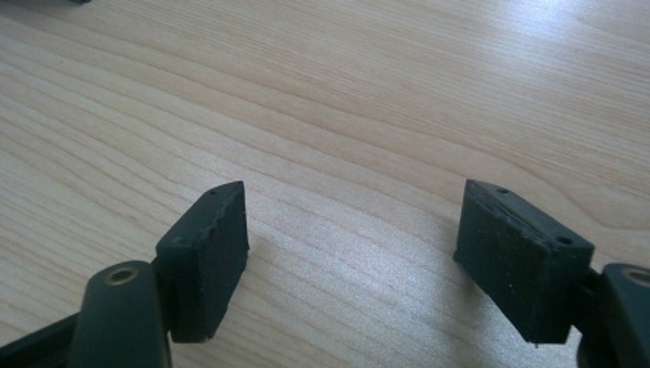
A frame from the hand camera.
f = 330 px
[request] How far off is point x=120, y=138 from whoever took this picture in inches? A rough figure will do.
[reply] roughly 5 in
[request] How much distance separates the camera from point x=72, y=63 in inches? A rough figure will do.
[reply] roughly 6 in
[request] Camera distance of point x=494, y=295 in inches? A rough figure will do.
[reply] roughly 3 in
